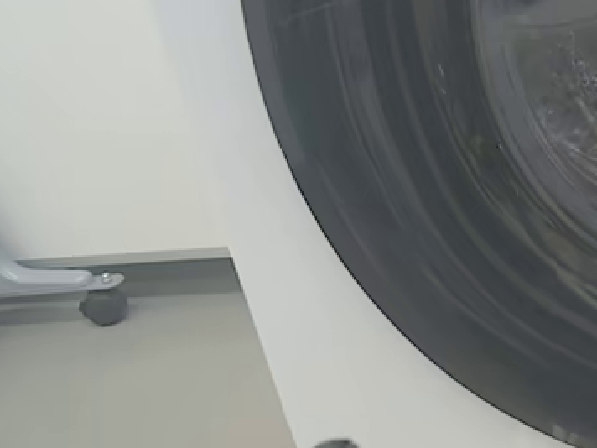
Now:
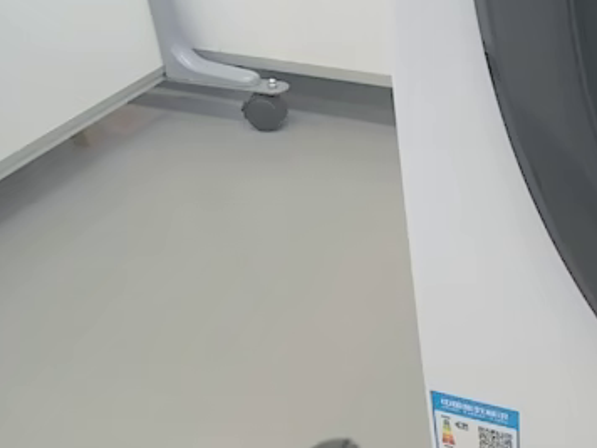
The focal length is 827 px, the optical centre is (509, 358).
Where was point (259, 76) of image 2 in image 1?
[91, 274]
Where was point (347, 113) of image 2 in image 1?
[189, 290]
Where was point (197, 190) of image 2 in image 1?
[50, 400]
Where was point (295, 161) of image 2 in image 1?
[143, 350]
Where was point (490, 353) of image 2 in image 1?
out of view
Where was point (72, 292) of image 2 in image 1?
out of view
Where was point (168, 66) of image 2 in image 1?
out of view
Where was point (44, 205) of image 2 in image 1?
out of view
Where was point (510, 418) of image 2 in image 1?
out of view
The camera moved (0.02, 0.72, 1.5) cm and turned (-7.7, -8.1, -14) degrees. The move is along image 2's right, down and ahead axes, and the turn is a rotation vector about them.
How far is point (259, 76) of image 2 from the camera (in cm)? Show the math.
Same point in image 1: (91, 274)
Lens distortion: small
With the camera's turn undone = (91, 274) rotated by (7.7, 8.1, 14) degrees = (262, 85)
Disparity in y = 85 - 76 = 9 px, too small to triangulate
Estimated depth ≈ 113.8 cm
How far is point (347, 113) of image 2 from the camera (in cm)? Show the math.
Same point in image 1: (189, 290)
Lens distortion: small
With the camera's turn undone = (189, 290) rotated by (7.7, 8.1, 14) degrees = (348, 121)
Disparity in y = 121 - 113 = 8 px, too small to triangulate
Estimated depth ≈ 120.1 cm
